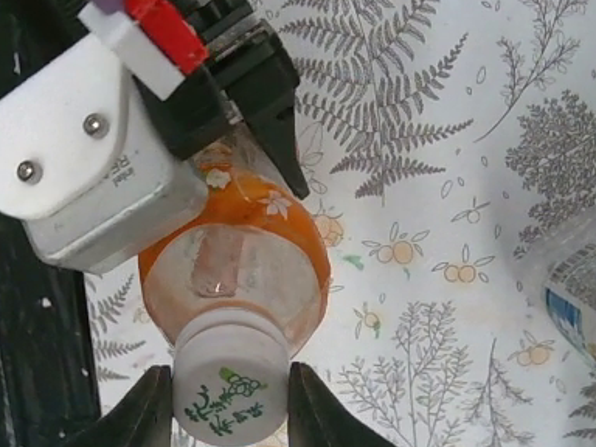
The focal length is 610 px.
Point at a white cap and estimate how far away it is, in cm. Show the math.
Position in the image: (232, 354)
Endpoints: (226, 446), (235, 308)
Size in pixels = √((235 − 226)² + (446 − 308)²) = 138 px
Physical size ≈ 3.4 cm
Distance from the camera = focal length × physical size ÷ size in pixels = 610 × 3.4 ÷ 138 = 15.0 cm
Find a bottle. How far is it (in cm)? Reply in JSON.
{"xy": [235, 286], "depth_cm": 16.8}
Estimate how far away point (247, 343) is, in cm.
14.3
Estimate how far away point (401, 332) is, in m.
0.353
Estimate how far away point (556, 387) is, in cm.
34.0
